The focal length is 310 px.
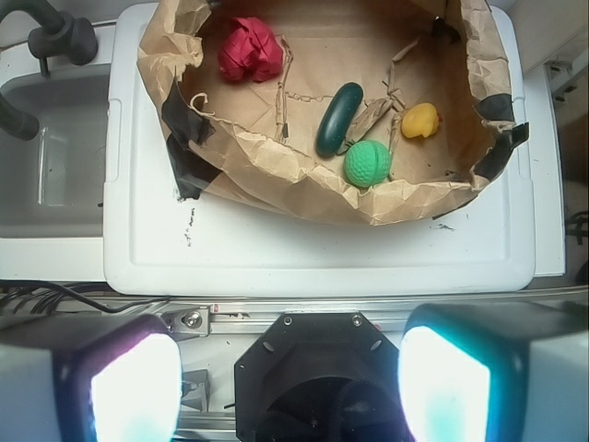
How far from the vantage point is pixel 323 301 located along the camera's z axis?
28.1 centimetres

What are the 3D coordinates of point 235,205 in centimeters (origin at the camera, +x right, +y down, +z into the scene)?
(-4.2, -1.8, 28.7)

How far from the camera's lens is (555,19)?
0.224 meters

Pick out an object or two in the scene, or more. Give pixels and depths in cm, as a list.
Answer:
- paper basin (276,166): 18.0 cm

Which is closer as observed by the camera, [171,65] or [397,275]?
[171,65]

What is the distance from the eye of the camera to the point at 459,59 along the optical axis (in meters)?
0.268

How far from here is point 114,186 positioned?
0.287m

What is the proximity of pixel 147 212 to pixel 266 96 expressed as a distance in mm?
159

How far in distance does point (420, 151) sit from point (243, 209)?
177mm

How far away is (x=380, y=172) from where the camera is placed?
0.256 meters

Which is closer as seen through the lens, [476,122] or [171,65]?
[171,65]

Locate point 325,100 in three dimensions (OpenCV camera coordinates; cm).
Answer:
(4.4, -12.1, 29.2)

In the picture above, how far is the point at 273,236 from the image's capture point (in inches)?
11.20

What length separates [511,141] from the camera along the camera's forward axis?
0.167 m

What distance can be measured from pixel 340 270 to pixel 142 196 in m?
0.201

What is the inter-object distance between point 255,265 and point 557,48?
1.107 ft

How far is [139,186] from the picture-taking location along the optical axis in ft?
0.952
